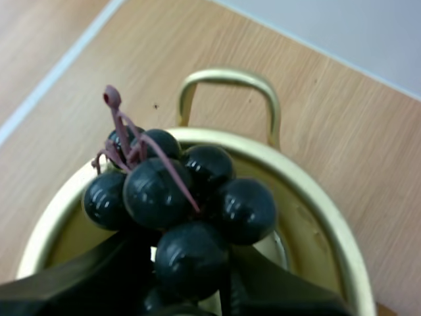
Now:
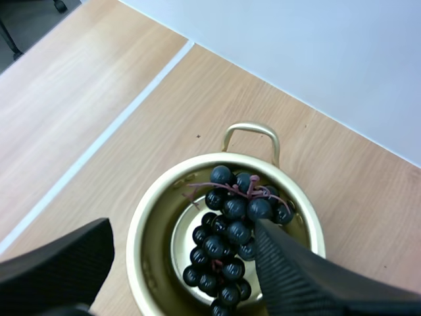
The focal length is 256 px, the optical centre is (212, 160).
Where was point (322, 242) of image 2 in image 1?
[371, 290]
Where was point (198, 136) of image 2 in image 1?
[155, 106]
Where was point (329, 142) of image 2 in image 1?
[353, 104]
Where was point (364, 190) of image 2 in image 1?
[410, 175]
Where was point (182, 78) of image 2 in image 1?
[131, 21]
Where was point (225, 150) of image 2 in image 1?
[185, 123]
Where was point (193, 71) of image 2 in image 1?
[146, 11]
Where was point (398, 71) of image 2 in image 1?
out of view
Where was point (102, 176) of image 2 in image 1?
[17, 173]
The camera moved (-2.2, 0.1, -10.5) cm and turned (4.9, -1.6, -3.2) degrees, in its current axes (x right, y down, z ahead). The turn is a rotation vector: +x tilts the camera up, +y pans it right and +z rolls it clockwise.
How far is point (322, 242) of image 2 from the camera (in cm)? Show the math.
Match in image 1: (371, 290)
Lens distortion: small
Corrected for the turn = (371, 290) rotated by (-4.9, 1.6, 3.2) degrees = (381, 331)
Disparity in y = 331 − 242 = 89 px
Pixels from centre = 331 − 160 = 171 px
Depth = (focal length × move down − pixels from centre × move ahead) ÷ disparity = (256 × 0.1 − 171 × (-10.5)) ÷ 89 = (25.6 − (-1795.5)) ÷ 89 = 1821.1 ÷ 89 = 20.5 cm
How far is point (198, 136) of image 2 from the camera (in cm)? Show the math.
Match in image 1: (155, 106)
Lens distortion: small
Corrected for the turn = (155, 106) rotated by (-4.9, 1.6, 3.2) degrees = (166, 126)
Disparity in x = 166 − 198 = -32 px
Pixels from centre = 166 − 212 = -46 px
Depth = (focal length × move right − pixels from centre × move ahead) ÷ disparity = (256 × (-2.2) − (-46) × (-10.5)) ÷ (-32) = (-563.2 − 483) ÷ (-32) = -1046.2 ÷ (-32) = 32.7 cm
